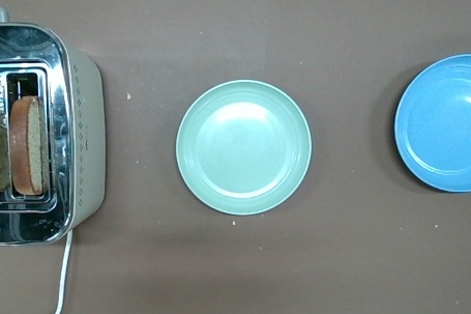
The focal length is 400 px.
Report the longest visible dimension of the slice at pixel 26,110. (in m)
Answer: approximately 0.101 meters
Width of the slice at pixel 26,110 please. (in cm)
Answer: approximately 3.2 centimeters
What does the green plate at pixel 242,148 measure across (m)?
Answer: approximately 0.197 meters
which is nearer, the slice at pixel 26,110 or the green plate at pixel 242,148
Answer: the slice
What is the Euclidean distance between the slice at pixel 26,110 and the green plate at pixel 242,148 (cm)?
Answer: approximately 32.1 centimeters
